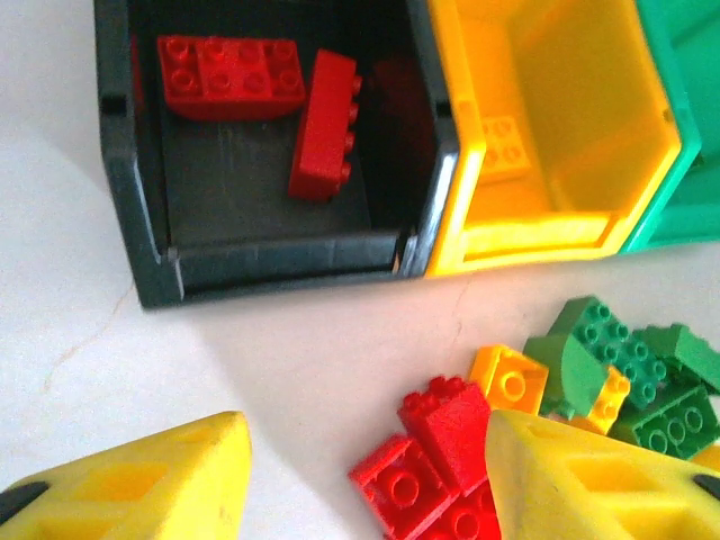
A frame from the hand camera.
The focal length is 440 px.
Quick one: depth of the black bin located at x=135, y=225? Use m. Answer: 0.143
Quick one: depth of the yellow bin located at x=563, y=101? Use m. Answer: 0.256
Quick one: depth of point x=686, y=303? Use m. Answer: 0.299
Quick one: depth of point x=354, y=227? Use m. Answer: 0.227
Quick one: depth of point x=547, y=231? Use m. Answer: 0.219
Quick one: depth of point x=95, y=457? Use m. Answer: 0.072
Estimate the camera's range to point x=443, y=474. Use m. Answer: 0.195
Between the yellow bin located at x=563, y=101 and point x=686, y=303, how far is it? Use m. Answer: 0.166
